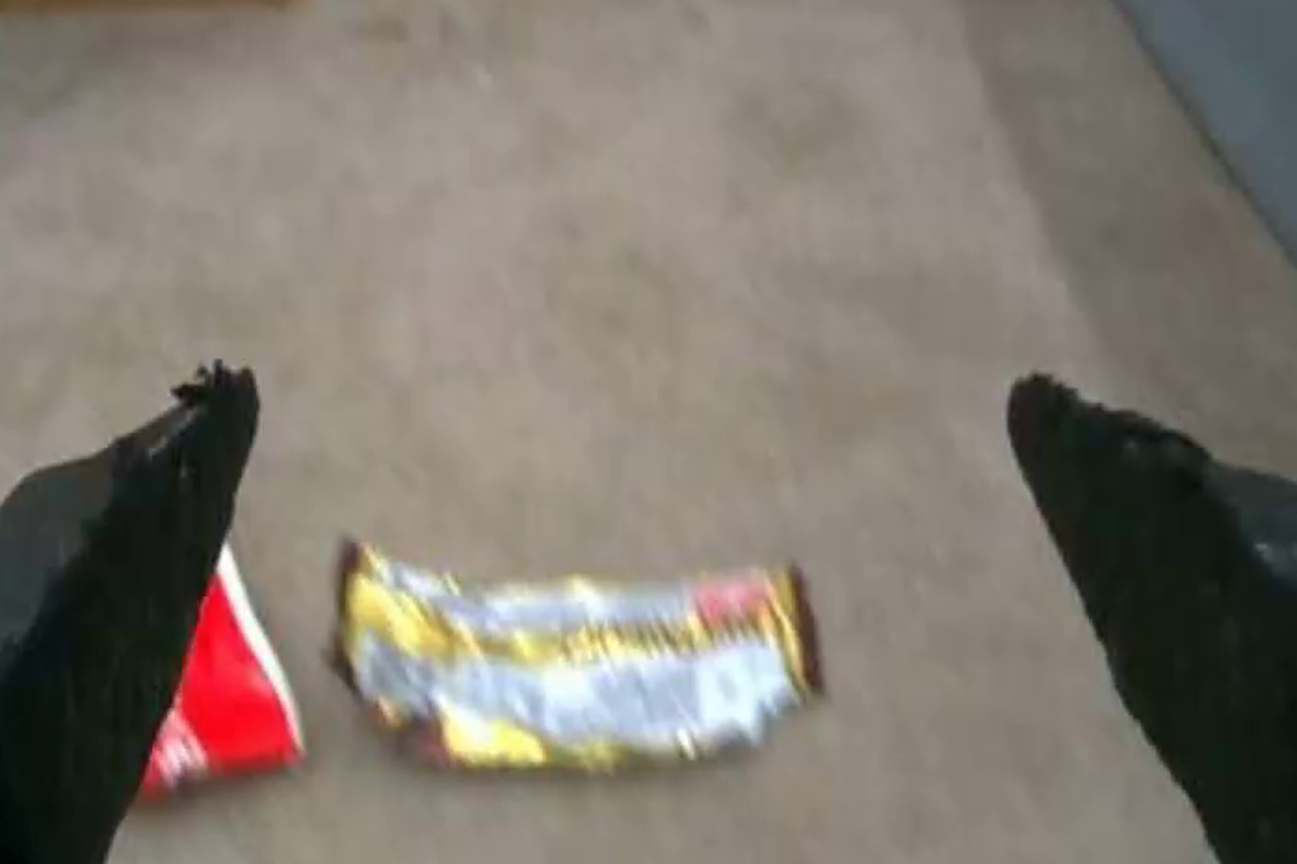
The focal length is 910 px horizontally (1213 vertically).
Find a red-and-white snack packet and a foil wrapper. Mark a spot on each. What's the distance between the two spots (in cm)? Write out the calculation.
Red-and-white snack packet: pixel (235, 721), depth ≈ 36.9 cm
Foil wrapper: pixel (582, 675), depth ≈ 38.8 cm
Gap across the image ≈ 14.2 cm
Depth gap = 38.8 - 36.9 = 1.9 cm
Distance = √(gap across the image² + depth gap²) = √(14.2² + 1.9²) = 14.3 cm
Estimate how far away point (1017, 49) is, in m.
0.768
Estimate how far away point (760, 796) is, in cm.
35.4
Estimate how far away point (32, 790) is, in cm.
7.7
